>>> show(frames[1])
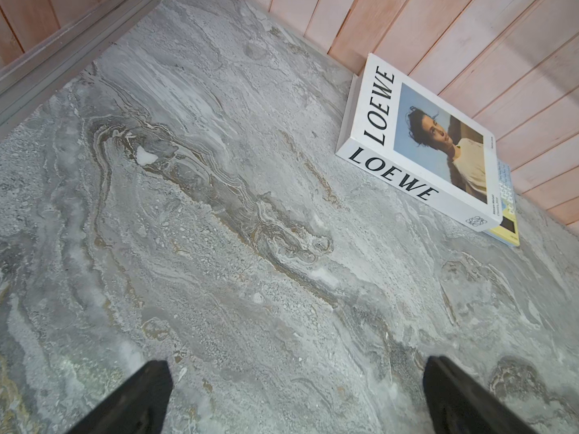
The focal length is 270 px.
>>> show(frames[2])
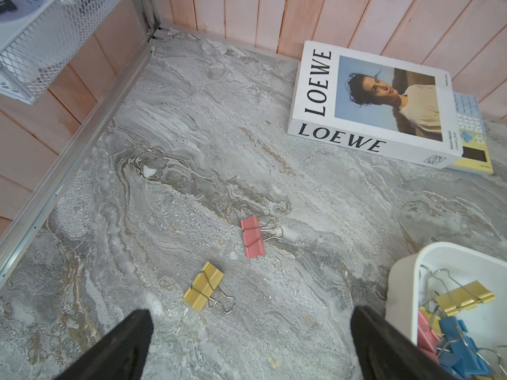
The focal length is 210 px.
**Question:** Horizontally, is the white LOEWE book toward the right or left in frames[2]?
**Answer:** right

